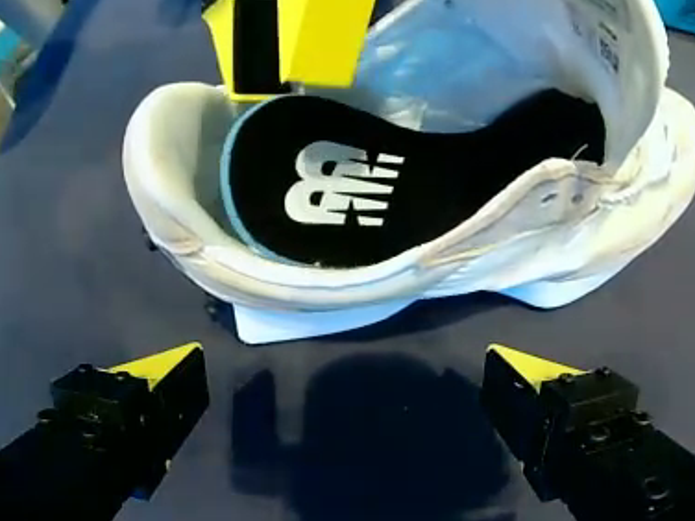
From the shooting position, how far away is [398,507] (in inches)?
6.51

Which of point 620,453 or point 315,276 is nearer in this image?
point 620,453

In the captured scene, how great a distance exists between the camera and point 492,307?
7.35 inches

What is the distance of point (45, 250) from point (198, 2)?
0.794 feet

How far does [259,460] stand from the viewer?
0.579ft

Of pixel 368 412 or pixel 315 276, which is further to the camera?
pixel 368 412

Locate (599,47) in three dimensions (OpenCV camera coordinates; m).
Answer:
(0.061, -0.049, 0.068)

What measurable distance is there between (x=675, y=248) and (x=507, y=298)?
12.8 cm

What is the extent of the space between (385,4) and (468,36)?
178 millimetres

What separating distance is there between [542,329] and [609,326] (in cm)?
4.3

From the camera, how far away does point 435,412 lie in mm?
176

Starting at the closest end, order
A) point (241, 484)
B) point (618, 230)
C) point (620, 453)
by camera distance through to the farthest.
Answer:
point (620, 453) < point (618, 230) < point (241, 484)

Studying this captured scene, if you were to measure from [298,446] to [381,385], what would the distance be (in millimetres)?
52

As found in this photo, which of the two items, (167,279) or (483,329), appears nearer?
(483,329)

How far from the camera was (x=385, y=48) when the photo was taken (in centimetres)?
12.4

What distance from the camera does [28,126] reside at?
0.822 ft

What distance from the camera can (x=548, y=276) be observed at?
5.68 inches

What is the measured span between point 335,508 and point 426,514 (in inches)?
1.76

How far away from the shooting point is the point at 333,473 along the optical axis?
0.567 feet

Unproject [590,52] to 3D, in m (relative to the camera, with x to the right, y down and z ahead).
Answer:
(0.062, -0.050, 0.074)

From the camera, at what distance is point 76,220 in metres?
0.220

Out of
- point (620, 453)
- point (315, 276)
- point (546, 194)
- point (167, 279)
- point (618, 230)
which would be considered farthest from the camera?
point (167, 279)

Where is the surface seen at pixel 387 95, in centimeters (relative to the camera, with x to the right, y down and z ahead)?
(1.6, -6.4, 14.0)
